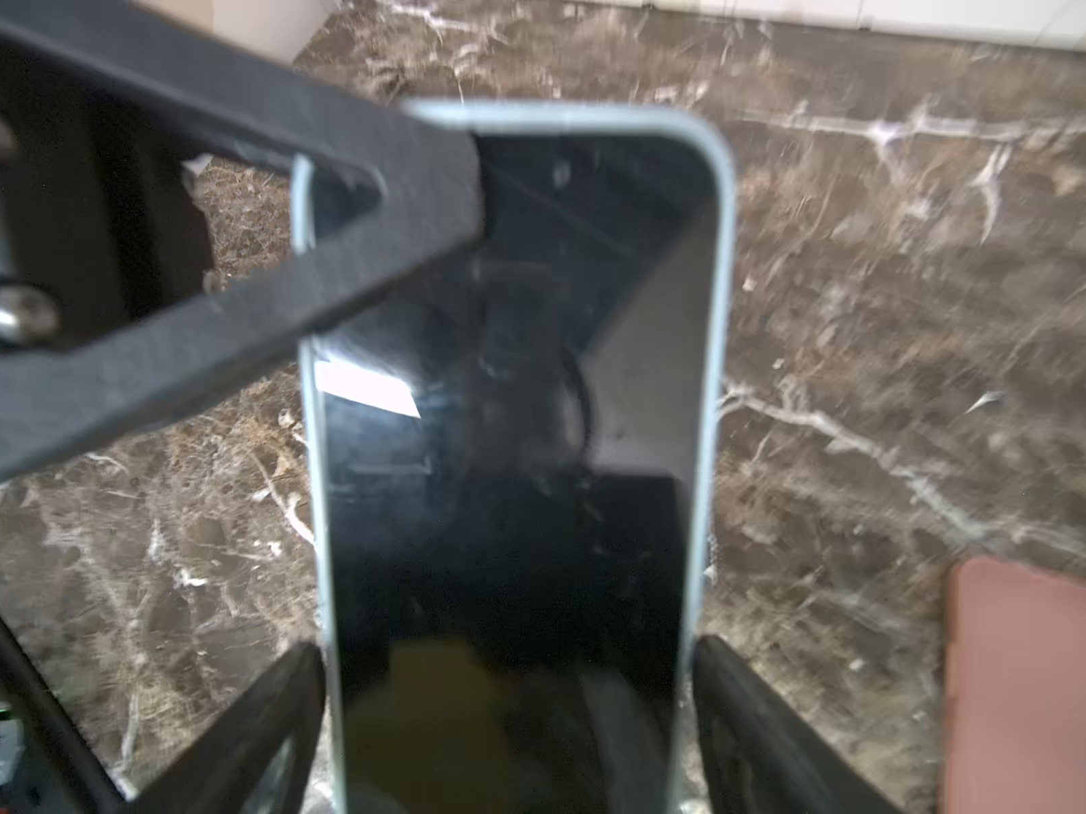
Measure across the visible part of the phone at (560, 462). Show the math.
Real size ≈ 7.3 cm
Edge pixels: (311, 450), (711, 470)
Size in the image = √((711 − 311)² + (470 − 450)²) = 400 px
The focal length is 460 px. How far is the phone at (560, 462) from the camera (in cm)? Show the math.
Depth = focal length × real size / size in the image = 460 × 7.3 / 400 = 8.4 cm
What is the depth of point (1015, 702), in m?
0.204
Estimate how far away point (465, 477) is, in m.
0.085
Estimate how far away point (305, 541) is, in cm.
31.7
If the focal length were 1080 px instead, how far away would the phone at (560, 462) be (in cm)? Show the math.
Depth = focal length × real size / size in the image = 1080 × 7.3 / 400 = 19.7 cm
